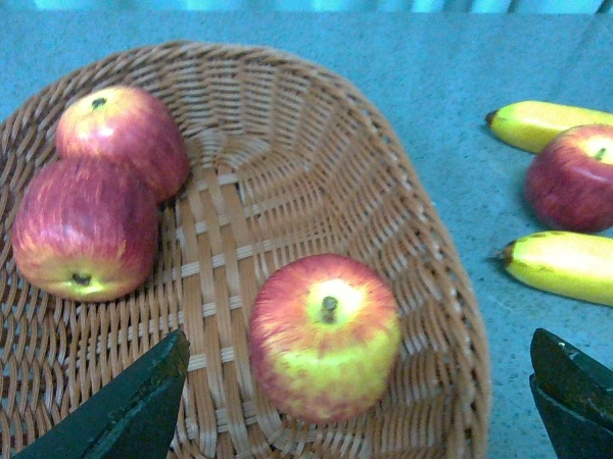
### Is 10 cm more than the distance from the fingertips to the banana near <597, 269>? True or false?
False

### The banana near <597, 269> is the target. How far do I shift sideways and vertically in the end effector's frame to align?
Right: 15.3 cm, down: 5.7 cm

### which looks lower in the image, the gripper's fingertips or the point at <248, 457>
The point at <248, 457>

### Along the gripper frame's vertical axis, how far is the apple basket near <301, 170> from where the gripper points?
Down: 2.8 cm

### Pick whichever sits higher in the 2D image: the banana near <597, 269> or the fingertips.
The banana near <597, 269>

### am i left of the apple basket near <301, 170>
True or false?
False

